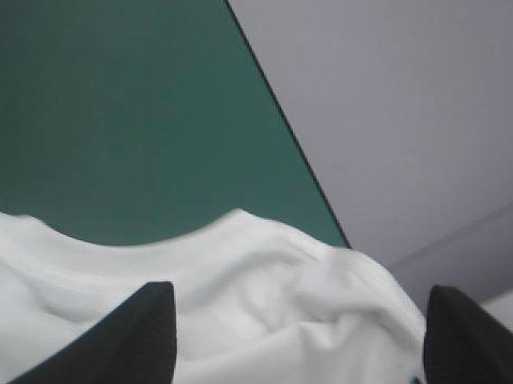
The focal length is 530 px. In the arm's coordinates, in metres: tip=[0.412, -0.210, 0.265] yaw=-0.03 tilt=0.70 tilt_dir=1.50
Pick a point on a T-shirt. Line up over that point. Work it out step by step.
T-shirt: pixel (276, 380)
Spot straight below the gripper: (281, 349)
Offset right in the picture ≈ -0.002 m
Offset up in the picture ≈ -0.017 m
Picture right, in the arm's axes = (cos(yaw), sin(yaw)) = (cos(-0.03), sin(-0.03)) = (1.000, -0.030)
Picture up, in the arm's axes = (-sin(yaw), cos(yaw)) = (0.030, 1.000)
Move = offset right × picture right + offset up × picture up = -0.002 × (1.000, -0.030) + (-0.017) × (0.030, 1.000) = (-0.003, -0.017) m
New position = tip + move = (0.412, -0.210) + (-0.003, -0.017) = (0.409, -0.227) m
Distance to move = √((-0.003)² + (-0.017)²) = 0.017 m
Already lined up (within 0.02 m)? 0.017 < 0.02, so yes
